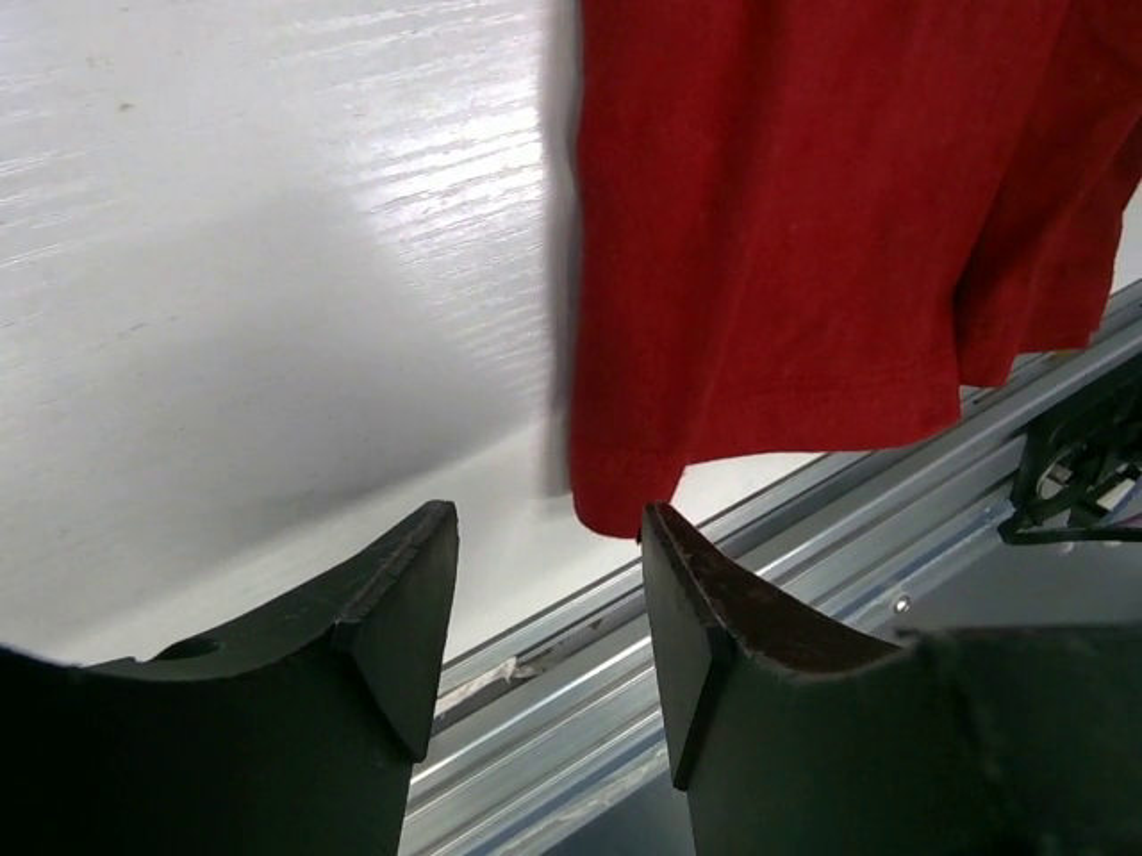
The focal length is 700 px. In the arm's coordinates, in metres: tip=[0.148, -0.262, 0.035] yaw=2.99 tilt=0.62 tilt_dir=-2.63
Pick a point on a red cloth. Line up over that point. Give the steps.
Red cloth: pixel (853, 204)
Where the gripper would land: (495, 453)
Error right in the picture ≈ 0.099 m
Error up in the picture ≈ 0.050 m
Picture right, in the arm's axes = (cos(yaw), sin(yaw)) = (cos(2.99), sin(2.99)) = (-0.989, 0.151)
Picture up, in the arm's axes = (-sin(yaw), cos(yaw)) = (-0.151, -0.989)
Move = error right × picture right + error up × picture up = 0.099 × (-0.989, 0.151) + 0.050 × (-0.151, -0.989) = (-0.105, -0.035) m
New position = tip + move = (0.148, -0.262) + (-0.105, -0.035) = (0.043, -0.297) m
Length of the move = √((-0.105)² + (-0.035)²) = 0.111 m
Lined up already (within 0.02 m)? 0.111 ≥ 0.02, so no
